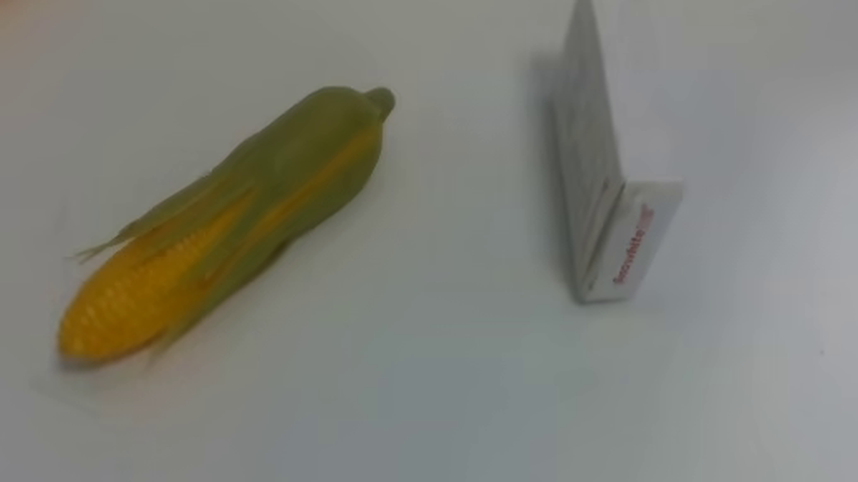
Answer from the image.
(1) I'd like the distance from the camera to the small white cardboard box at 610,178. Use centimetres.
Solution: 43.8
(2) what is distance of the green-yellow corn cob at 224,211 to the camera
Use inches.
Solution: 17.5
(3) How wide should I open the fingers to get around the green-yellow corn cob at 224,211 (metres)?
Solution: 0.047
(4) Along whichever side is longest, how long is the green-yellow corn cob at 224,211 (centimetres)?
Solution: 19.5
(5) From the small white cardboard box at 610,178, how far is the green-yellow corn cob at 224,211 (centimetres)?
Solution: 16.9
